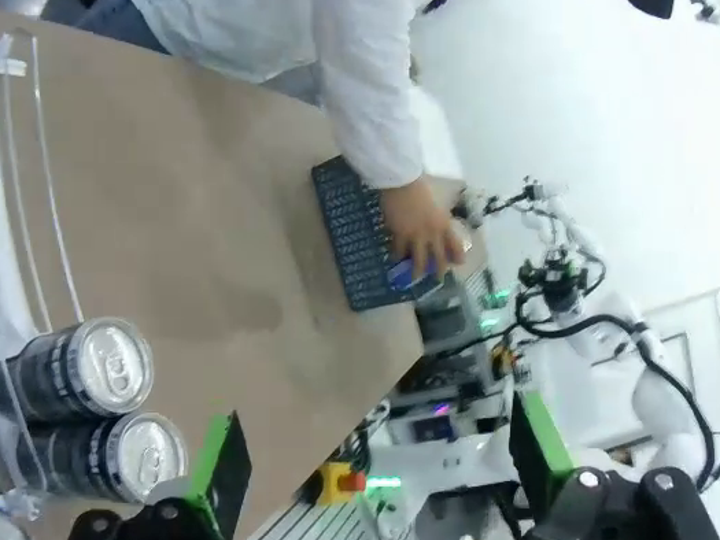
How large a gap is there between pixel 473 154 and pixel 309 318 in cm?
373.7

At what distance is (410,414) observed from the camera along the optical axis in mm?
2839

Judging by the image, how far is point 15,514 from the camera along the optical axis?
0.889ft

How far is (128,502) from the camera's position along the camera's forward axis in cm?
24.2

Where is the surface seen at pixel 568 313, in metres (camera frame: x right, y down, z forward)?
(0.466, 0.098, 1.049)

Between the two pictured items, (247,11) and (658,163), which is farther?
(658,163)

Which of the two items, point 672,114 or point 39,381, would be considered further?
point 672,114

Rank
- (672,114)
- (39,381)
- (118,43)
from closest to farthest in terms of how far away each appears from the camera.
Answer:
(39,381), (118,43), (672,114)

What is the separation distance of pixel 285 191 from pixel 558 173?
3637 millimetres

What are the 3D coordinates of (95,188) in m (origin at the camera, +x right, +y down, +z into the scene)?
(-0.262, -0.080, 0.442)

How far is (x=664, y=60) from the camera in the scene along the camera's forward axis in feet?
11.021

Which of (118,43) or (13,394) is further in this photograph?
(118,43)

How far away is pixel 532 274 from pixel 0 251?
0.970m

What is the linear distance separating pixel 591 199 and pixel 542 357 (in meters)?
1.667

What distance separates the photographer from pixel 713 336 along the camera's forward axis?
3393 mm

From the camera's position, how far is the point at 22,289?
339 millimetres

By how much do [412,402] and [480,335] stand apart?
0.636 m

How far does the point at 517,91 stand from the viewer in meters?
3.939

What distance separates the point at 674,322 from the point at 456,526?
2.407 metres

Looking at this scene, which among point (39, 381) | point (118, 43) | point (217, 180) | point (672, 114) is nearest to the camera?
point (39, 381)

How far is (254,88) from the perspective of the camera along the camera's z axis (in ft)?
2.543

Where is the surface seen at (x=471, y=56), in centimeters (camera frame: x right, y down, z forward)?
(98.5, -188.0, 406.5)

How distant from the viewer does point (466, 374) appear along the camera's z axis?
2.714 meters
